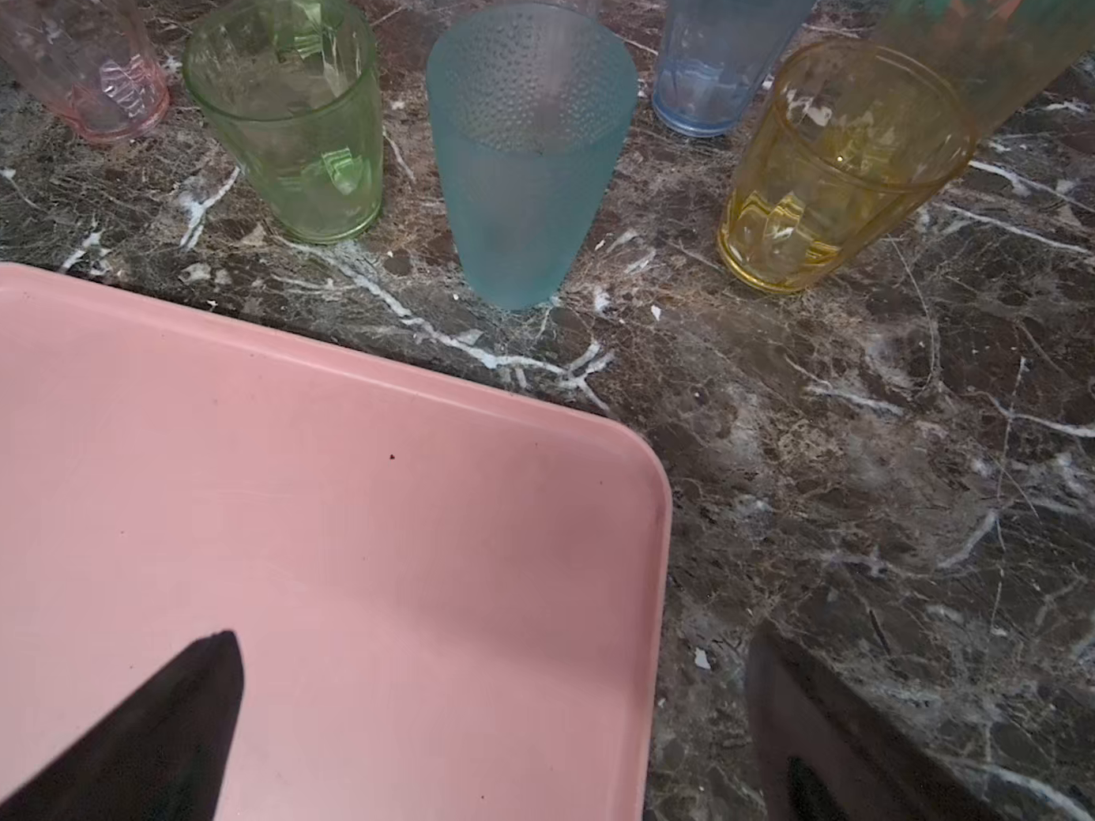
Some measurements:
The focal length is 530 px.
> Not the length, the width: how wide is the tall amber tumbler at 887,121? No need to be exact.
roughly 7 centimeters
> Tell me the distance from the viewpoint to the tall amber tumbler at 887,121. No need to be exact.
roughly 26 centimeters
> Looking at this photo, is the tray at 103,473 or the frosted teal tumbler at 519,203 farther from where the picture was taken?
the tray
> The tray at 103,473 and the frosted teal tumbler at 519,203: distance? No need to be exact.
roughly 22 centimeters
